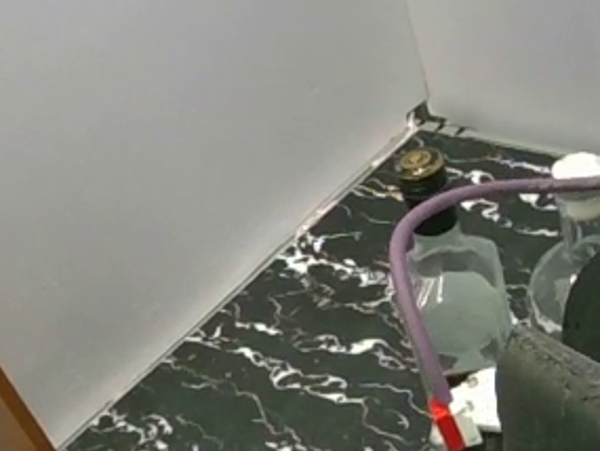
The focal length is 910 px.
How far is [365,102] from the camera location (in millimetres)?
1076

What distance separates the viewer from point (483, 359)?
23.10 inches

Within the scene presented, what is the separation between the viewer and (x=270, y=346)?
0.874 m

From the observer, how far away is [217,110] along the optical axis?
0.929 m

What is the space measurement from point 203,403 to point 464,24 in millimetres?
513

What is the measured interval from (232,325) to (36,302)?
0.198 m

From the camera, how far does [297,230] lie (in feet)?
3.330

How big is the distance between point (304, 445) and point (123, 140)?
32.9 cm

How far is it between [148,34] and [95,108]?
0.289 ft

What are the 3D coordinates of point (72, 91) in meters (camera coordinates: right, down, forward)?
(-0.206, -0.120, 0.811)

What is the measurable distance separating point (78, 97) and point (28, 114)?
0.052m

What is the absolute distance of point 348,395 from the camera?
0.795 meters

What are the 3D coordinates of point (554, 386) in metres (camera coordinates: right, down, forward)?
(0.034, 0.022, 0.125)

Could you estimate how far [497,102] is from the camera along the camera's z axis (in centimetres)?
107.2

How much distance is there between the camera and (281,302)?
0.922m

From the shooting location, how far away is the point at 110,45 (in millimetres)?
827

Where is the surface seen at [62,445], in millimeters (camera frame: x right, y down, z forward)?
(-226, 208, 847)
